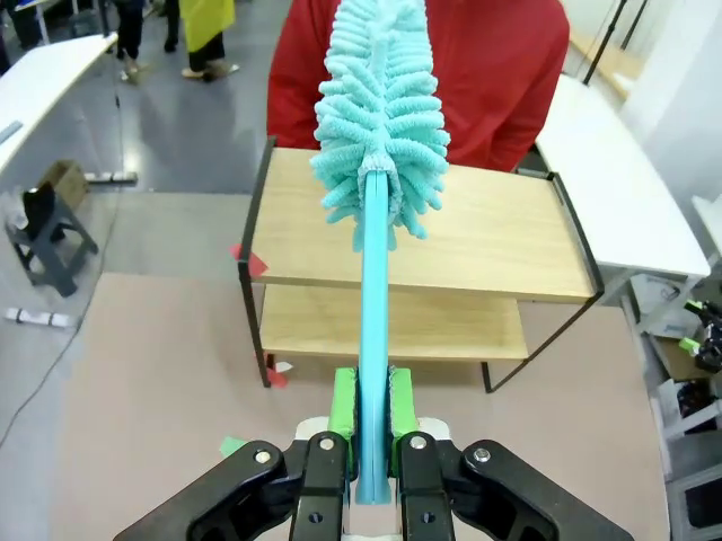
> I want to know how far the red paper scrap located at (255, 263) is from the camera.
399 millimetres.
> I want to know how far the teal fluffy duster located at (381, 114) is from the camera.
166 millimetres.
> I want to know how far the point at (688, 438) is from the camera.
1558 millimetres.
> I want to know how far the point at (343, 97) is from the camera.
161 millimetres.
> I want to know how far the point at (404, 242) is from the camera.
442 millimetres.
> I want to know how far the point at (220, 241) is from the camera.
1899 millimetres.
